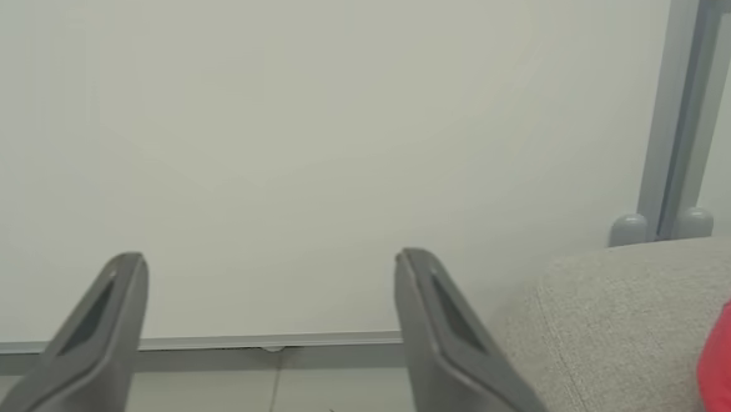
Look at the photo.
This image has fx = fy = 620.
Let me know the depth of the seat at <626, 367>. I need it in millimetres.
388mm

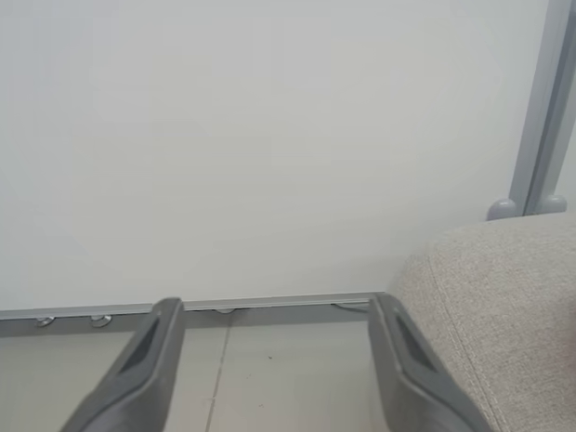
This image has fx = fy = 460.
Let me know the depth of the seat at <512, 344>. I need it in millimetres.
290mm

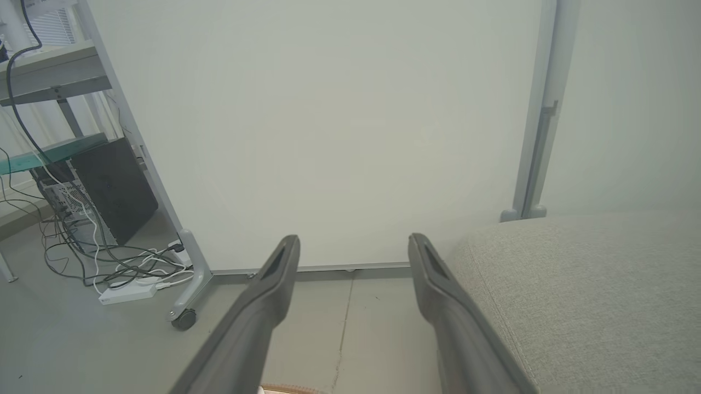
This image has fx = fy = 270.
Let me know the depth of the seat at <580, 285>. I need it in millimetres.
295mm

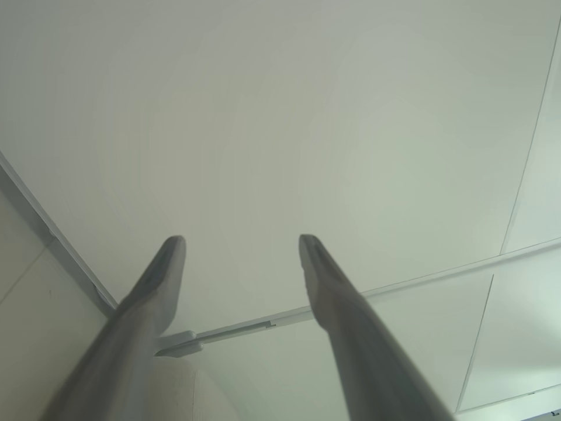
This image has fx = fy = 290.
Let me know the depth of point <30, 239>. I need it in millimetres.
624mm

